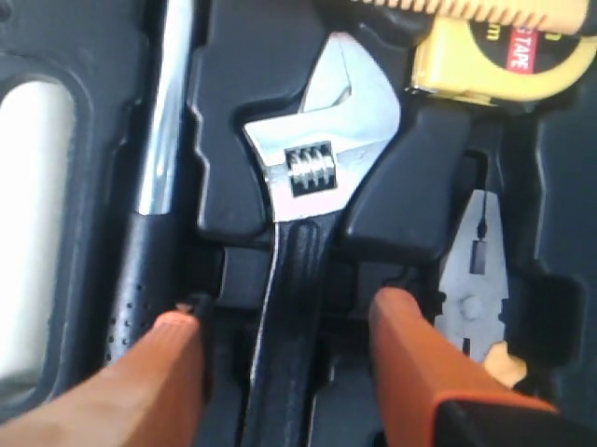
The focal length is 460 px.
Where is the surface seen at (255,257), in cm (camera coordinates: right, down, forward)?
(-1.1, 1.5, 12.3)

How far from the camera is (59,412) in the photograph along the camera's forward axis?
0.214ft

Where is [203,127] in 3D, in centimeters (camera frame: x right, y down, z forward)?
(-2.3, -1.8, 11.3)

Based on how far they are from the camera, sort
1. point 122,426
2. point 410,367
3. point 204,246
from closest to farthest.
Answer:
point 122,426 < point 410,367 < point 204,246

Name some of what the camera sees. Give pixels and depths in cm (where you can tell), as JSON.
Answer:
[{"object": "yellow tape measure", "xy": [486, 47]}, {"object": "black grip", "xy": [142, 265], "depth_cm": 11.1}, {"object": "adjustable wrench", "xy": [322, 158], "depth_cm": 11.6}]

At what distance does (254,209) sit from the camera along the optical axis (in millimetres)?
115

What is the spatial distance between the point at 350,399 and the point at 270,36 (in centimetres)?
9.7

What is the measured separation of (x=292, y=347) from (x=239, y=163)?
0.160ft

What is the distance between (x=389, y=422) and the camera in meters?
0.102

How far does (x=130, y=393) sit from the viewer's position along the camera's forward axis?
0.234 feet

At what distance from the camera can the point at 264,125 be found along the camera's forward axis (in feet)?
0.373

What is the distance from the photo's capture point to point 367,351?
125 millimetres

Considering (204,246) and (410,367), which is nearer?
(410,367)

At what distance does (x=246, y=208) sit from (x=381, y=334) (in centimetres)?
4.5

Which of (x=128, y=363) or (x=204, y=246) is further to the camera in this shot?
(x=204, y=246)

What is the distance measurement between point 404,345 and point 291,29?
0.079 m

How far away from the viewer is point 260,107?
0.380ft

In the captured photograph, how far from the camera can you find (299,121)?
0.115 metres
